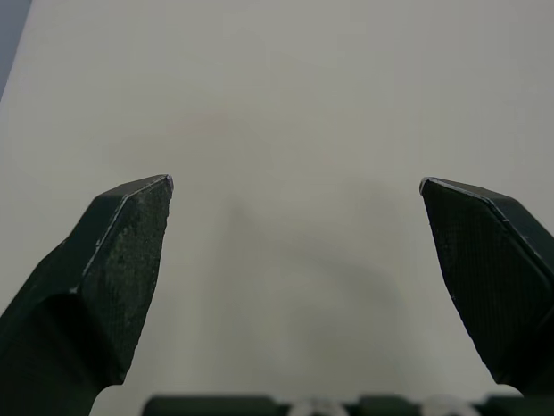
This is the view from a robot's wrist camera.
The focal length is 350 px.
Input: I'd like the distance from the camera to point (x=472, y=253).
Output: Roughly 7.3 centimeters
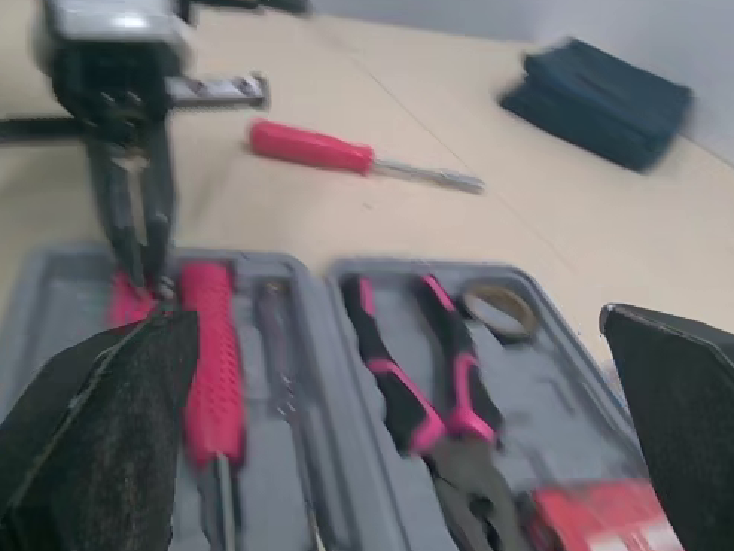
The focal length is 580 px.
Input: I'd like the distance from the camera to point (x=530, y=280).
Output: Roughly 32.6 centimeters
